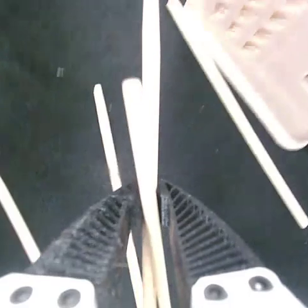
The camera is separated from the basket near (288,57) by 16.4 cm.
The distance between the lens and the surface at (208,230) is 9.8 cm.
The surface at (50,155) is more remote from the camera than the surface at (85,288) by 12.0 cm.
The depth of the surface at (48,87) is 20.0 cm.
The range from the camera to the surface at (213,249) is 9.1 cm.
